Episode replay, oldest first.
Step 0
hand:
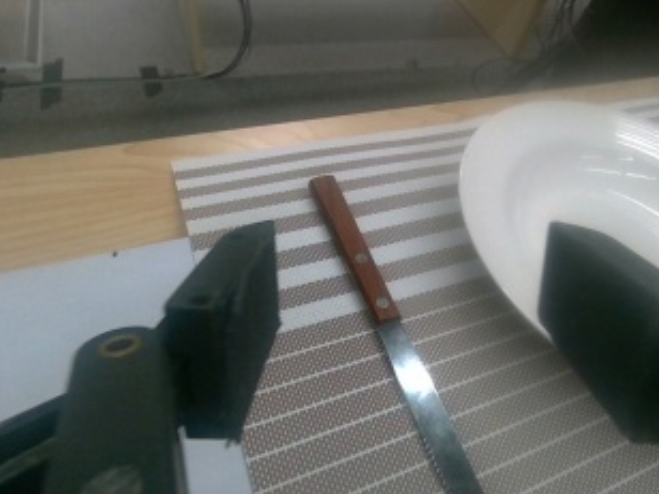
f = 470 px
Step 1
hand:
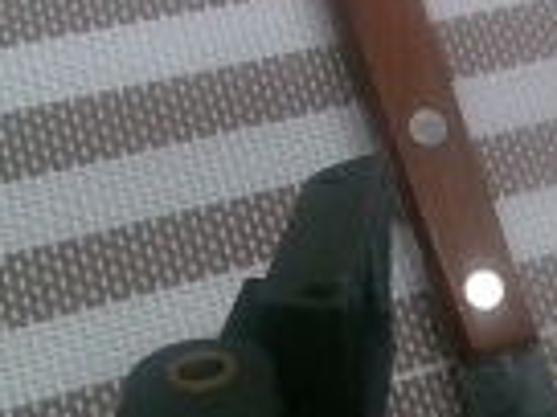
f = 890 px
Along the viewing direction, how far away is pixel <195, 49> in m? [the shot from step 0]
1.508
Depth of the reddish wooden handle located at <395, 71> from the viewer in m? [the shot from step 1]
0.145
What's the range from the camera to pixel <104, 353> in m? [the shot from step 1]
0.139
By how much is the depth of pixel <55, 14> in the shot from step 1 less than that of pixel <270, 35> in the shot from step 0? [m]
1.521
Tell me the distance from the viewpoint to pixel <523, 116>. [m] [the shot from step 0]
0.288
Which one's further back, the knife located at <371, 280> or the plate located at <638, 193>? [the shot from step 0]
plate
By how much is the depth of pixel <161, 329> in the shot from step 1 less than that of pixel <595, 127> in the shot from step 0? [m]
0.157
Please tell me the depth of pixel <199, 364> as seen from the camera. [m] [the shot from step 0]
0.072
